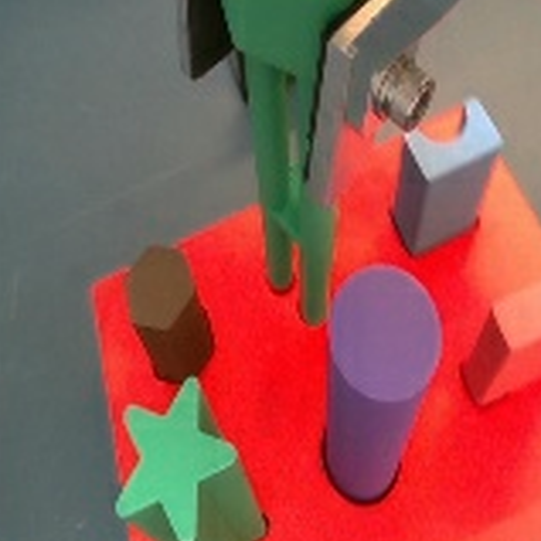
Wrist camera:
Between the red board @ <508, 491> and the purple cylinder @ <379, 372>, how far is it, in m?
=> They're about 0.117 m apart.
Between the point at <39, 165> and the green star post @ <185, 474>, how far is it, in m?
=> They're about 0.299 m apart.
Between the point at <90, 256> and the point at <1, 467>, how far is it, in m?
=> They're about 0.111 m apart.
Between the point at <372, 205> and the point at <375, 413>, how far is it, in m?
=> They're about 0.146 m apart.
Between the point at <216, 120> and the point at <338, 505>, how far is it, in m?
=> They're about 0.228 m apart.
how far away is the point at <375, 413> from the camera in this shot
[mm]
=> Close to 163 mm.
